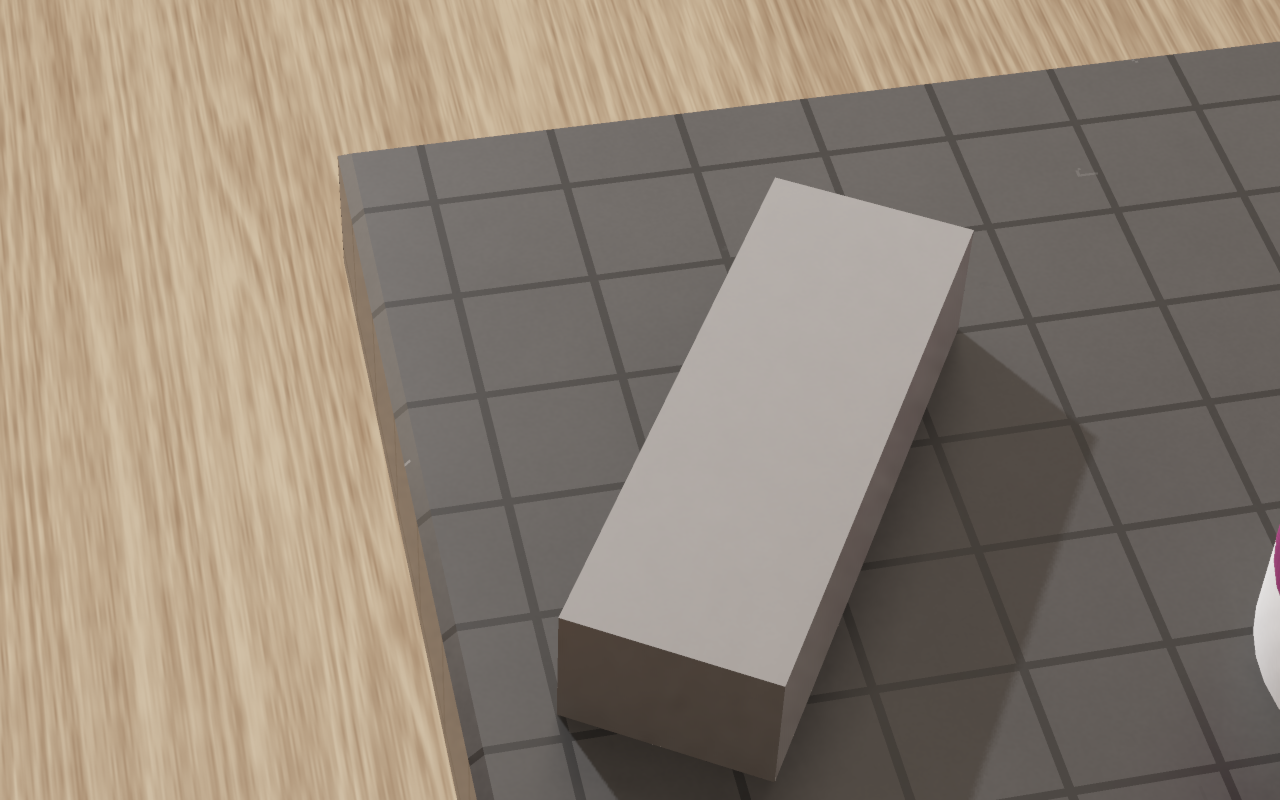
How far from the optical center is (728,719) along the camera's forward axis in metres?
0.369

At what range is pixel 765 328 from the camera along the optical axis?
1.324 ft

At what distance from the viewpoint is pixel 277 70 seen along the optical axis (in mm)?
1829

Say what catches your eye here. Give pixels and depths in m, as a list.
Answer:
- block [763,481]: 0.384 m

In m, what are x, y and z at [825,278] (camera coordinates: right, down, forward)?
(0.026, -0.017, 0.411)

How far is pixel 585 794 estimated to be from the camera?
1.225 ft

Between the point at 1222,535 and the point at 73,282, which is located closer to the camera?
the point at 1222,535

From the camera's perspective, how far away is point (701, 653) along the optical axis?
0.364m

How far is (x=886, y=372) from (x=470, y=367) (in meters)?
0.065

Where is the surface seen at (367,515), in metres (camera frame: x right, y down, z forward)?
(-0.149, 0.063, 1.577)

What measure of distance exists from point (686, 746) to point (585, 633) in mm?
22

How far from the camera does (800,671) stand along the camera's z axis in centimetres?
37.0

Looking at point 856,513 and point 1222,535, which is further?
point 1222,535

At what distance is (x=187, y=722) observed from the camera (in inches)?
58.18

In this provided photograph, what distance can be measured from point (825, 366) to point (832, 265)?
0.066 feet

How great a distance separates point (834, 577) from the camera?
377mm

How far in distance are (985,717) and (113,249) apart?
1383mm

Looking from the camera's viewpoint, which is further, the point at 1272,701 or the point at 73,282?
the point at 73,282
